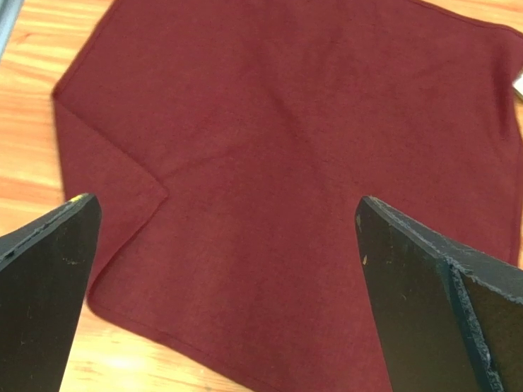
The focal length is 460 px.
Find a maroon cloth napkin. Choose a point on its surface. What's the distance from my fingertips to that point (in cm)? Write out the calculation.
Where the fingertips would meet: at (227, 207), depth ≈ 14.9 cm
Maroon cloth napkin: at (275, 90), depth ≈ 49.4 cm
Ahead = object depth - fingertip depth = 49.4 - 14.9 = 34.5 cm
Right of the fingertips ≈ 5.0 cm
Down from the fingertips ≈ -8.2 cm
Total distance = √(ahead² + right² + down²) = √(34.5² + 5.0² + (-8.2)²) = 35.8 cm
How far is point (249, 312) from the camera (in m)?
0.399
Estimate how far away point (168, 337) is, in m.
0.383
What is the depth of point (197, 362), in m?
0.378
